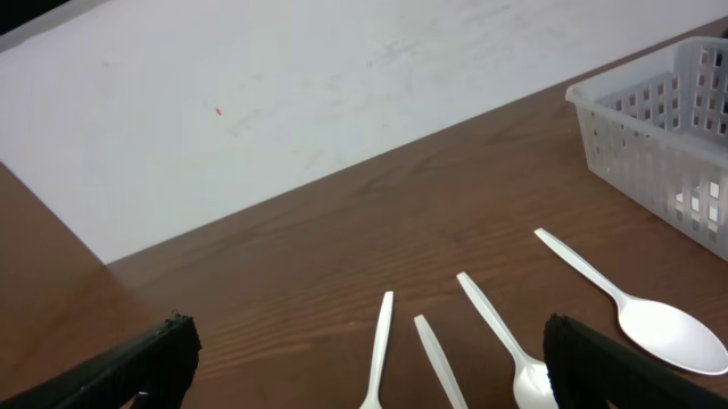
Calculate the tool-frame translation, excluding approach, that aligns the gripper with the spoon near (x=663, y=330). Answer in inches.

The alignment correction needed for the spoon near (x=663, y=330) in the gripper's frame is 7.1 inches right and 3.6 inches down.

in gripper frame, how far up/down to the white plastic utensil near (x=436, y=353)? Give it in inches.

The gripper's vertical error to the white plastic utensil near (x=436, y=353), expressed in its own frame, is 5.8 inches down.

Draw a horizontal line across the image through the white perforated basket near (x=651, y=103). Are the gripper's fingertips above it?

No.

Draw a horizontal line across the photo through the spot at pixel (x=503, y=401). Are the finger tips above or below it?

The finger tips appear above the spot at pixel (x=503, y=401) in the photo.

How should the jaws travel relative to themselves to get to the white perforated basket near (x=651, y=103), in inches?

Estimate: 10.8 inches right, 0.2 inches up and 11.4 inches forward.

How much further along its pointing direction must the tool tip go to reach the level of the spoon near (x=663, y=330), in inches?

It's 3.7 inches.

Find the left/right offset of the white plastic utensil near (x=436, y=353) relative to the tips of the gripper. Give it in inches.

It's 2.1 inches right.

